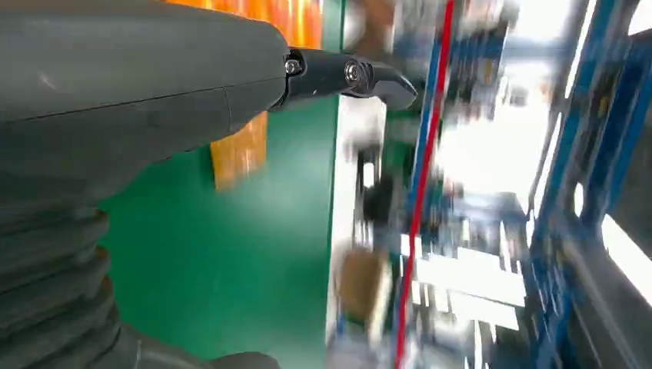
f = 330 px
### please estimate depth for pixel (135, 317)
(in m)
It's about 0.36 metres away.

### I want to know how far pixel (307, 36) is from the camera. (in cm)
Approximately 44 centimetres.

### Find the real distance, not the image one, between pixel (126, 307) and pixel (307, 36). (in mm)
Roughly 390 millimetres.

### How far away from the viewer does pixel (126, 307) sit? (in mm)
347 millimetres.

